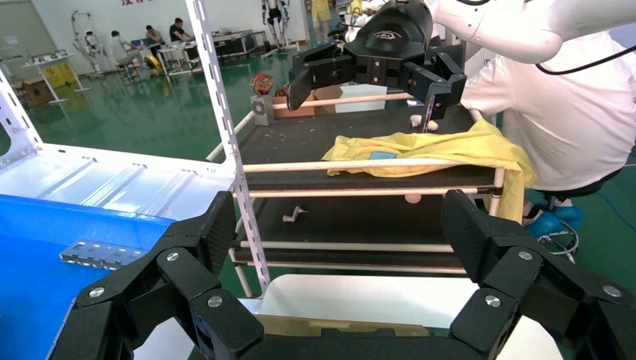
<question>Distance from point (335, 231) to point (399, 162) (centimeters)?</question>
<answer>Roughly 60.1 cm.</answer>
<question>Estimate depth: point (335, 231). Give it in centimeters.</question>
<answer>Roughly 161.9 cm.</answer>
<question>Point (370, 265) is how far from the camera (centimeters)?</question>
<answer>Roughly 148.5 cm.</answer>
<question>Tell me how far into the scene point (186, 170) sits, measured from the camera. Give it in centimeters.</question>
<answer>Roughly 70.0 cm.</answer>
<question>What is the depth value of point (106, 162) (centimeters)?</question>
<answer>Roughly 71.8 cm.</answer>
